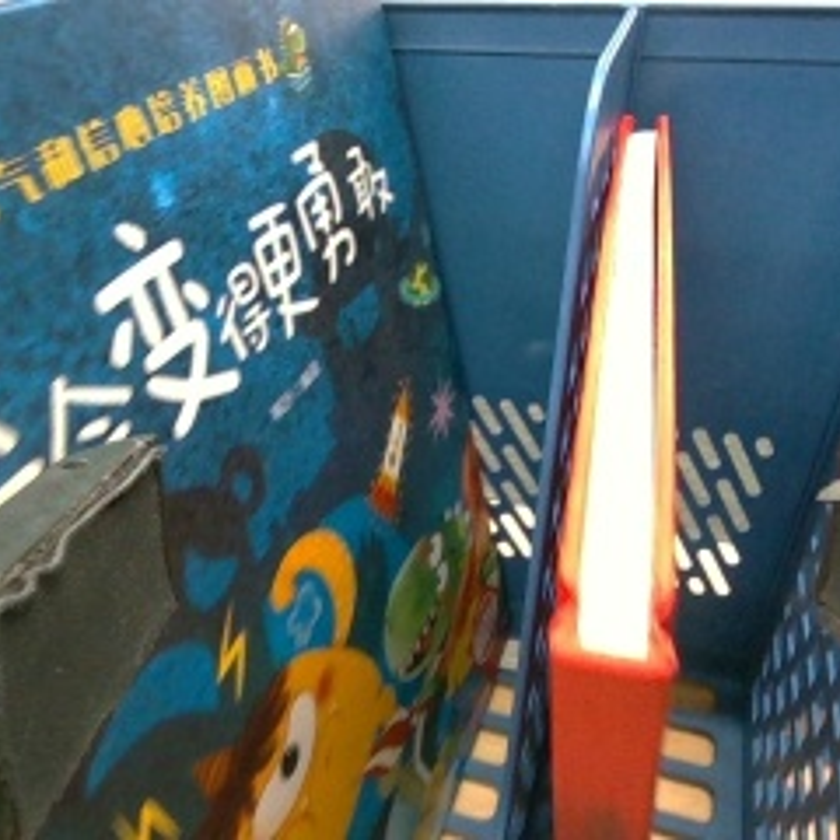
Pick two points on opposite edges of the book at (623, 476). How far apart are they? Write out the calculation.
Actual size ~ 1.0 cm
Edges: (572, 476), (673, 476)
Size in pixels = 673 - 572 = 101 px
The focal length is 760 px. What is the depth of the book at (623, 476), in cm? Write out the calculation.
Distance from the camera = focal length * actual size / size in pixels = 760 * 1.0 / 101 = 7.5 cm
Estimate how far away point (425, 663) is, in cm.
26.6
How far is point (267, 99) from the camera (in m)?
0.169
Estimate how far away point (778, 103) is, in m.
0.203
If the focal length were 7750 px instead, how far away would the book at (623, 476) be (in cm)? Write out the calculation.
Distance from the camera = focal length * actual size / size in pixels = 7750 * 1.0 / 101 = 76.7 cm
